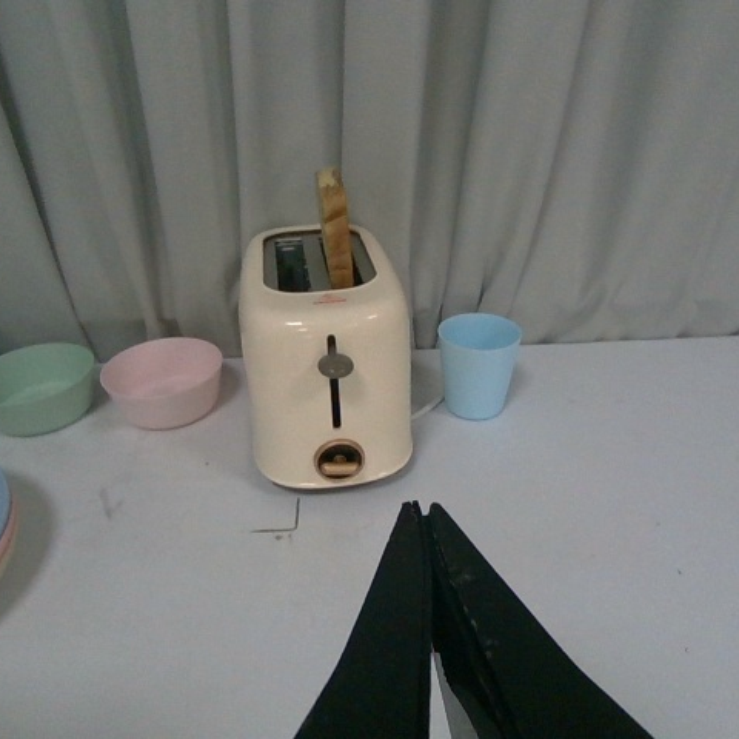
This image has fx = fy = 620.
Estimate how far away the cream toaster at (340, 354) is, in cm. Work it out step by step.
Actual span: about 12.5 cm
Edge pixels: (245, 364), (410, 347)
Span in pixels = sqrt((410 - 245)^2 + (364 - 347)^2) = 166 px
Distance = focal length * actual span / span in pixels = 620 * 12.5 / 166 = 46.7 cm
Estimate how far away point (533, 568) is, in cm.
43.9
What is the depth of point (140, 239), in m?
0.609
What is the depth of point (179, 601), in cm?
41.9
